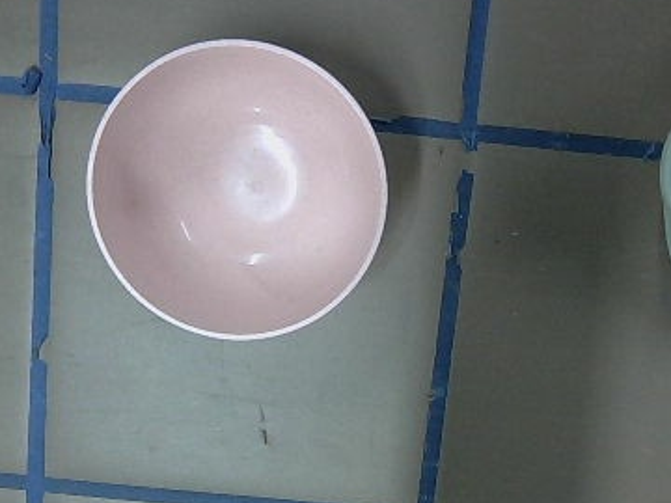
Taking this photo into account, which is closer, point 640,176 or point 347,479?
point 640,176

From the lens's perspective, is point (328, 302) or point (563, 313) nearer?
point (328, 302)

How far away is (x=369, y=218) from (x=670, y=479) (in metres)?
0.25

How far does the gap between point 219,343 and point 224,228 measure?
71 mm

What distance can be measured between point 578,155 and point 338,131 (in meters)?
0.14

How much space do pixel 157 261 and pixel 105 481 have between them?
0.504 feet

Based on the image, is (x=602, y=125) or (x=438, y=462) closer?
(x=602, y=125)

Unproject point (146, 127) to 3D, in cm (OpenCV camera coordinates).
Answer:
(-9.9, -6.5, 46.5)

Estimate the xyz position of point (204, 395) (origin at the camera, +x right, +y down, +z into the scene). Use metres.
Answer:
(-0.079, 0.087, 0.520)

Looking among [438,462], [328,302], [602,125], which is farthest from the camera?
[438,462]

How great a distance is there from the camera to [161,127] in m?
0.47

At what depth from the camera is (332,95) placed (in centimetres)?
44.4

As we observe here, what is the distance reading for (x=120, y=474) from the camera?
0.53 m

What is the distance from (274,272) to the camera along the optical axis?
493mm

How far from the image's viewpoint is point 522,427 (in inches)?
20.16

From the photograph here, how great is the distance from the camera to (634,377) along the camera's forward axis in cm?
50.5

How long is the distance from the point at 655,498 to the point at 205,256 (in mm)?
309

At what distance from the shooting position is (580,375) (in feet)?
1.66

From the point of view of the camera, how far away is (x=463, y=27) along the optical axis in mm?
483

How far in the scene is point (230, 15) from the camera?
489 millimetres

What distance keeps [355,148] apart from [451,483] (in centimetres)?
21.5

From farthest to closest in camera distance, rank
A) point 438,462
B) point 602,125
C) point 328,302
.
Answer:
point 438,462 → point 602,125 → point 328,302

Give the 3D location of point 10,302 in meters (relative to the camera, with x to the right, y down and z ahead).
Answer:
(-0.191, 0.031, 0.518)
